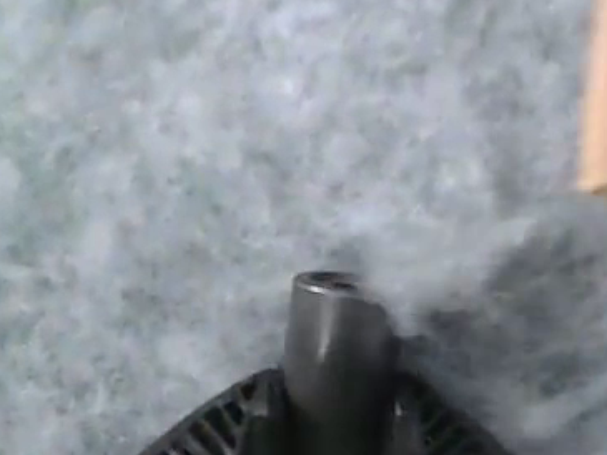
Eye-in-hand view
- What depth would a depth sensor at the camera report for the black sleeve located at (328, 334)?
A. 0.118 m
B. 0.062 m
- A
- Guess how far point (310, 145) is from the lens.
A. 0.271 m
B. 0.146 m
- B
- Say the depth of point (396, 95).
A. 0.139 m
B. 0.304 m
C. 0.667 m
D. 1.464 m
- A
- distance camera point (205, 241)
A. 0.156 m
B. 0.096 m
- A
- Is point (113, 316) farther from the camera than point (551, 298)?
A. Yes
B. No
- A
- So how far away from us is point (173, 359) in this picture?
A. 0.161 m
B. 0.275 m
- A
- Give the depth of point (165, 244) relative to the camera.
A. 0.160 m
B. 0.312 m
C. 1.186 m
D. 0.608 m
- A
